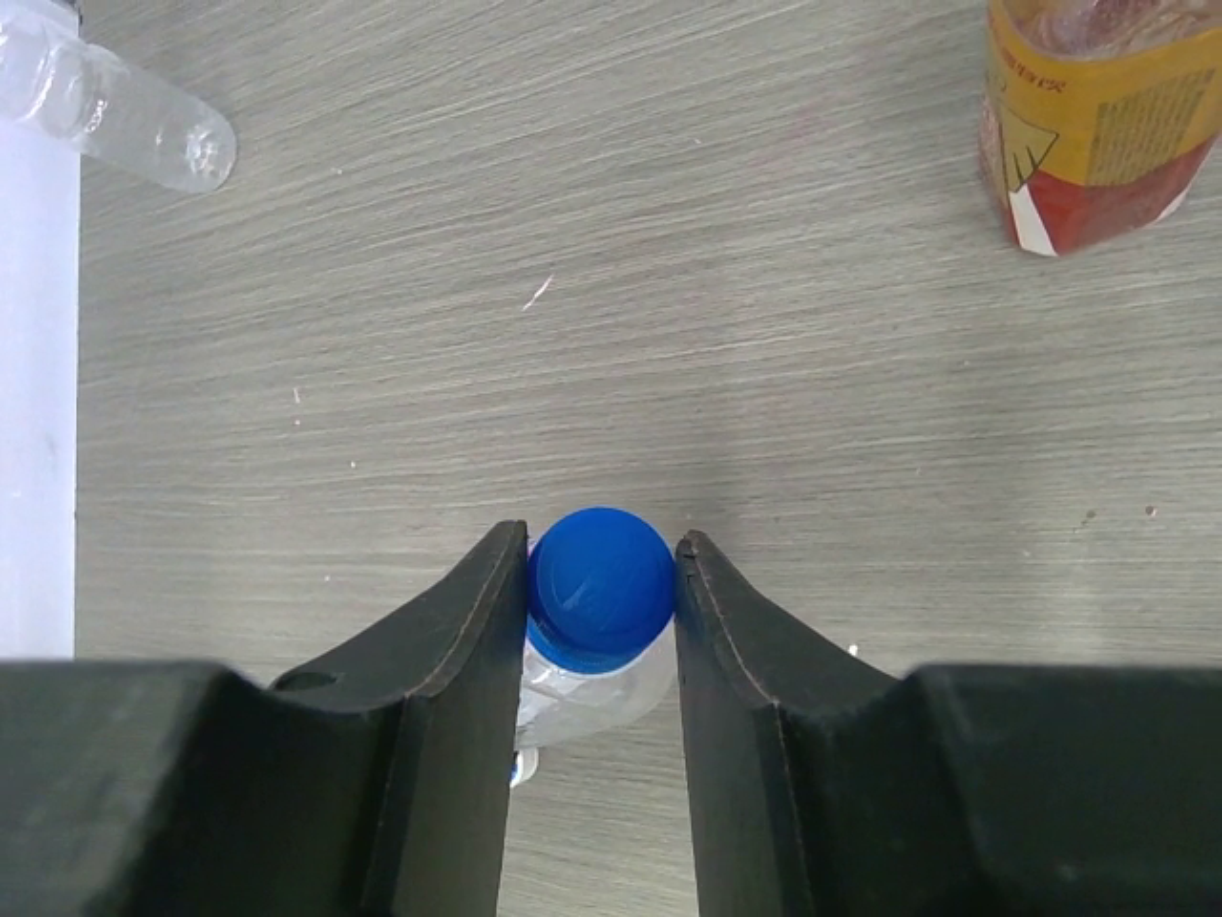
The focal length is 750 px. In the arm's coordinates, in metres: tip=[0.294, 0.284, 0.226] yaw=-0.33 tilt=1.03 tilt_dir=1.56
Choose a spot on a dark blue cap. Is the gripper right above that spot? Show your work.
Dark blue cap: at (598, 589)
Spot straight below the gripper: (599, 548)
Error right in the picture ≈ 0.006 m
Error up in the picture ≈ -0.008 m
Picture right, in the arm's axes = (cos(yaw), sin(yaw)) = (cos(-0.33), sin(-0.33)) = (0.946, -0.324)
Picture up, in the arm's axes = (-sin(yaw), cos(yaw)) = (0.324, 0.946)
Move = error right · picture right + error up · picture up = 0.006 · (0.946, -0.324) + (-0.008) · (0.324, 0.946) = (0.003, -0.010) m
New position = tip + move = (0.294, 0.284) + (0.003, -0.010) = (0.297, 0.274) m
Distance to move = √(0.003² + (-0.010)²) = 0.010 m
Lined up (within 0.02 m)? 0.010 < 0.02, so yes
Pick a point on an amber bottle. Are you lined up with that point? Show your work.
Amber bottle: at (1098, 115)
Spot straight below the gripper: (599, 548)
Error right in the picture ≈ 0.097 m
Error up in the picture ≈ 0.114 m
Picture right, in the arm's axes = (cos(yaw), sin(yaw)) = (cos(-0.33), sin(-0.33)) = (0.946, -0.324)
Picture up, in the arm's axes = (-sin(yaw), cos(yaw)) = (0.324, 0.946)
Move = error right · picture right + error up · picture up = 0.097 · (0.946, -0.324) + 0.114 · (0.324, 0.946) = (0.129, 0.076) m
New position = tip + move = (0.294, 0.284) + (0.129, 0.076) = (0.423, 0.360) m
Distance to move = √(0.129² + 0.076²) = 0.150 m
Lined up (within 0.02 m)? 0.150 ≥ 0.02, so no
